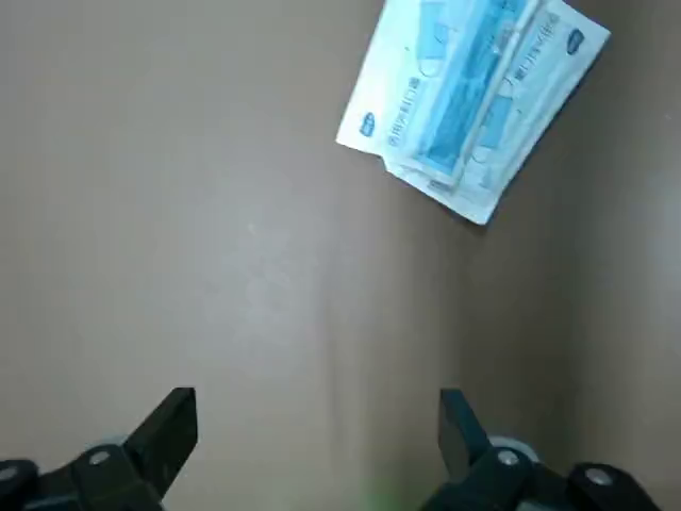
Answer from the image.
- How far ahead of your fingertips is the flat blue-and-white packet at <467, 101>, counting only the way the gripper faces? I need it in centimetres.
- I'd say 31.8 cm.
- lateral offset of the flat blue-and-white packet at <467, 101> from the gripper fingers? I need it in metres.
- I'd say 0.139 m right.
